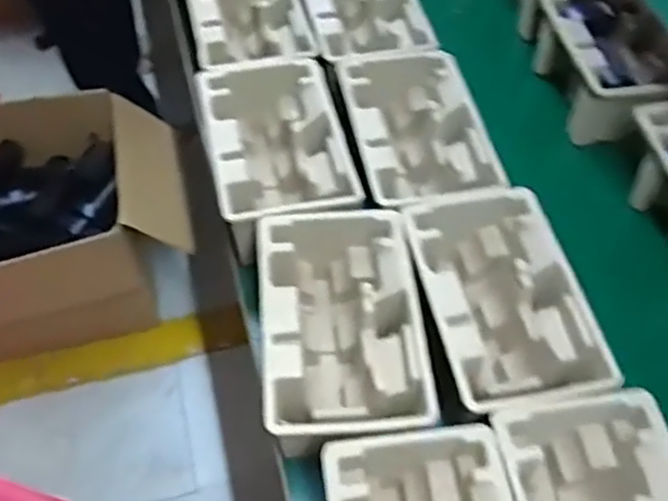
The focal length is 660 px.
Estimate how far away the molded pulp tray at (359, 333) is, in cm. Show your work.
Edge pixels: (309, 213), (309, 454)
Real size: about 23.7 cm
Size in pixels = 454 - 213 = 241 px
Depth = focal length * real size / size in pixels = 660 * 23.7 / 241 = 64.9 cm
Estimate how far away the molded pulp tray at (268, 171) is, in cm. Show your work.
Edge pixels: (194, 80), (253, 259)
Real size: about 21.9 cm
Size in pixels = sqrt((253 - 194)^2 + (259 - 80)^2) = 188 px
Depth = focal length * real size / size in pixels = 660 * 21.9 / 188 = 76.9 cm
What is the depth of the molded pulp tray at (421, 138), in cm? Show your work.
Edge pixels: (400, 53), (441, 194)
Real size: about 17.4 cm
Size in pixels = sqrt((441 - 400)^2 + (194 - 53)^2) = 147 px
Depth = focal length * real size / size in pixels = 660 * 17.4 / 147 = 78.1 cm
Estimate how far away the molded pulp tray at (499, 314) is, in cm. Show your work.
Edge pixels: (475, 190), (544, 400)
Real size: about 22.1 cm
Size in pixels = sqrt((544 - 475)^2 + (400 - 190)^2) = 221 px
Depth = focal length * real size / size in pixels = 660 * 22.1 / 221 = 66.0 cm
